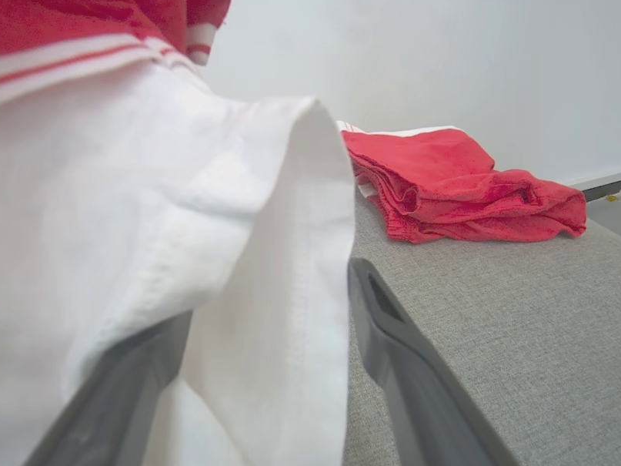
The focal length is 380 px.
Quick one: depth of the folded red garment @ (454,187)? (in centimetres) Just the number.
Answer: 26.6
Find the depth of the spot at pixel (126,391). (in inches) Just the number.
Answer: 2.6
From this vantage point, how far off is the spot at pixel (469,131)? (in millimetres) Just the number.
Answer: 744
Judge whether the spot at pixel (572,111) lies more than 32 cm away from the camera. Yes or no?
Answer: yes
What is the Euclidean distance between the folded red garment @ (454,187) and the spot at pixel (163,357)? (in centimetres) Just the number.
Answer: 23.5
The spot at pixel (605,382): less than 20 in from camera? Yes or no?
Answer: yes
